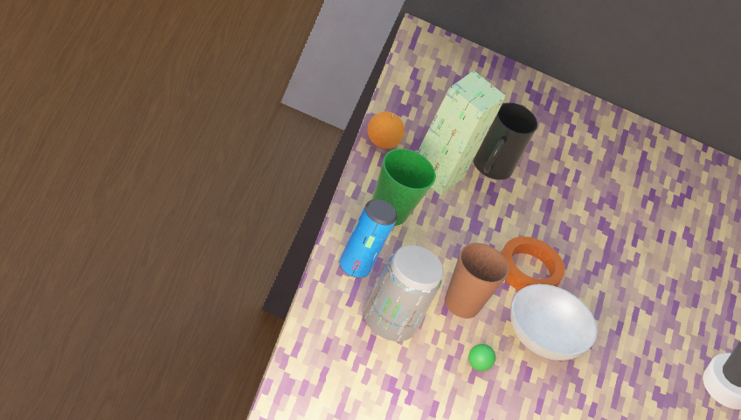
### What's the length of the vector from the cup located at 404,181 to the ball located at 481,357? Tell me briefly.
Estimated: 0.36 metres.

### Which is closer to the camera if you compare the ball located at 481,357 and point 289,235? Tell me briefly.
The ball located at 481,357 is closer.

### What's the camera depth reading for point 535,282? Tell me briefly.
Maybe 4.20 metres.

### I'd like the distance from the camera to the bowl located at 552,322. Tell me briefly.
The camera is 4.18 metres from the bowl located at 552,322.

